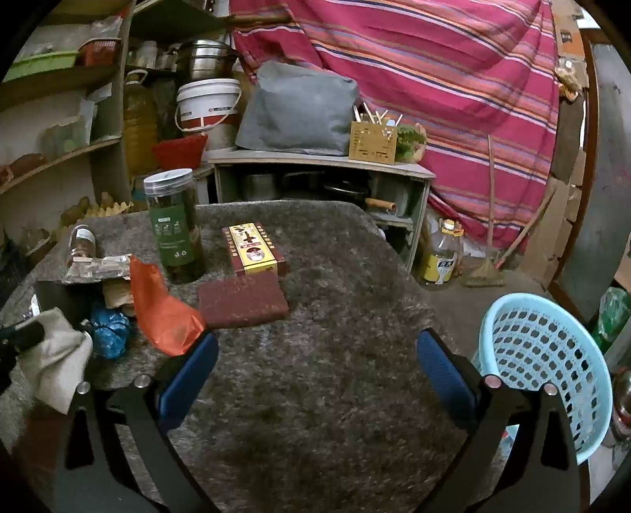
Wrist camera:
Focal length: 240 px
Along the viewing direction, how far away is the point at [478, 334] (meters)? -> Maybe 0.821 meters.
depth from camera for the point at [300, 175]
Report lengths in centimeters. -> 90.6 centimeters from the camera.
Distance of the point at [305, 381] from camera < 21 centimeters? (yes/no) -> yes
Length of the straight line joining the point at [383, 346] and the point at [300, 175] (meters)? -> Somewhere around 0.826 meters.
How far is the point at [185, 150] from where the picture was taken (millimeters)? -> It's 712 millimeters away.
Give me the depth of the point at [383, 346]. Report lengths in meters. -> Somewhere near 0.194 meters.
